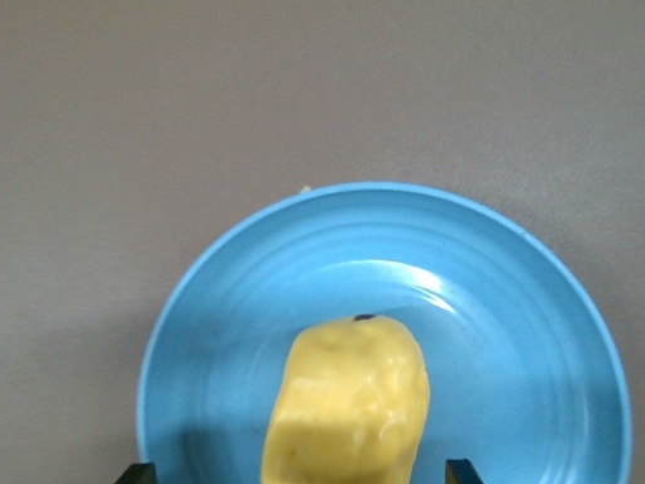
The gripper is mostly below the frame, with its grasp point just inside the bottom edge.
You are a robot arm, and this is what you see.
The plate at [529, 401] left of the gripper?
No

would 5.9 cm of forward travel leave the gripper short of the plate
No

